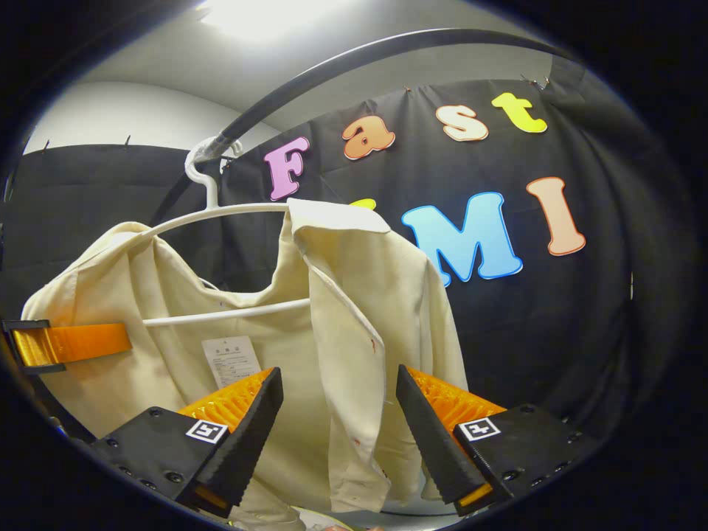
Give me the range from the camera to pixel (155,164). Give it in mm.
708 mm.
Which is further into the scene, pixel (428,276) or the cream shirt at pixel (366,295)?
Pixel (428,276).
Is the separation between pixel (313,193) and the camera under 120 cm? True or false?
True.
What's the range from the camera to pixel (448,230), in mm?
709 mm.
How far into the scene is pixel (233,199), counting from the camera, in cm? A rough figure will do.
105 cm.
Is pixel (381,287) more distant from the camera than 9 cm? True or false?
True.
